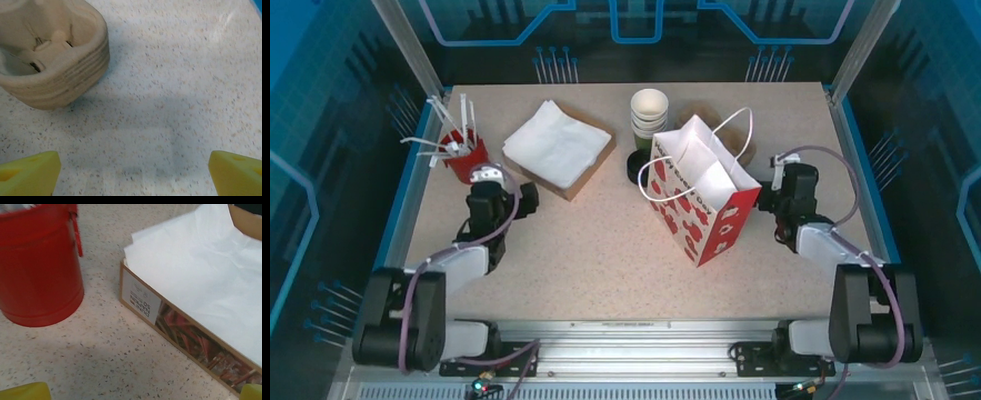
How far are the pincers' tips from the napkin box at column 191, row 333? A rough figure will do.
=> 89 mm
How far are the pincers' tips from the red bucket at column 32, row 268? A rough figure will do.
=> 123 mm
